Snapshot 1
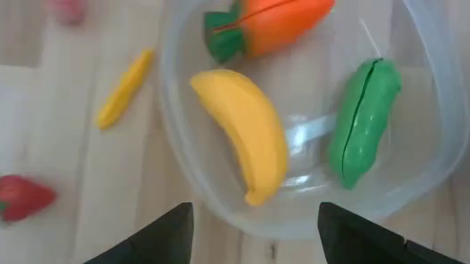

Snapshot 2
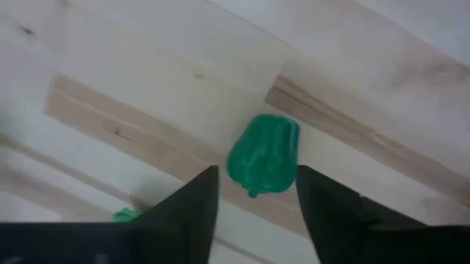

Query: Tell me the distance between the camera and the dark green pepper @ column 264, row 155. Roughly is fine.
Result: 15 centimeters.
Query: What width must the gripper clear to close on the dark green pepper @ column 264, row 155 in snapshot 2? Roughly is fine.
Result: 4 centimeters.
